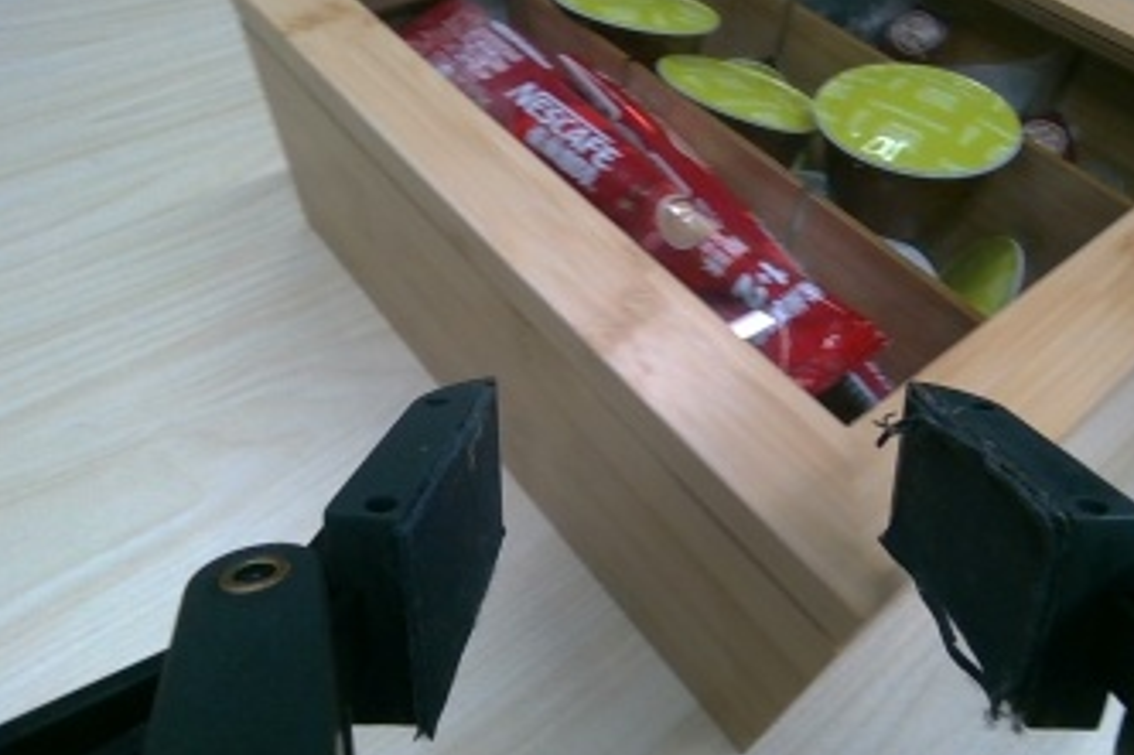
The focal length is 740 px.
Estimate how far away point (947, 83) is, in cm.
20.4
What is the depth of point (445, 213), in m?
0.16
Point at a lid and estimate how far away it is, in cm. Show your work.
Position in the image: (913, 117)
Edge pixels: (818, 121), (1016, 121)
Apparent size = 1016 − 818 = 198 px
Physical size ≈ 5.3 cm
Depth = focal length × physical size / apparent size = 740 × 5.3 / 198 = 19.8 cm
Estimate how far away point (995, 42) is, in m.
0.26
